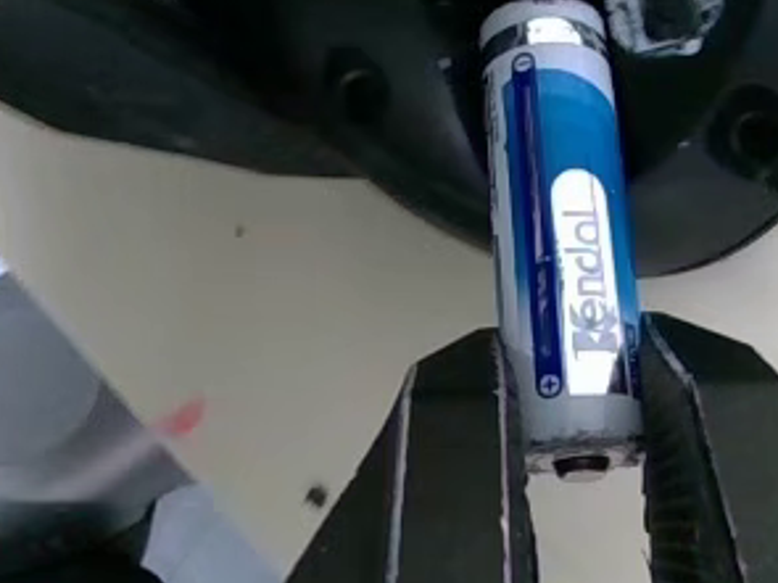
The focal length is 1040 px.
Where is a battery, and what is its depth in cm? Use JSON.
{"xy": [568, 315], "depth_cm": 9.3}
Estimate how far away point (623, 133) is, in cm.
10.8
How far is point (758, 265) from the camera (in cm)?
12.2
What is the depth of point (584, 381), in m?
0.090
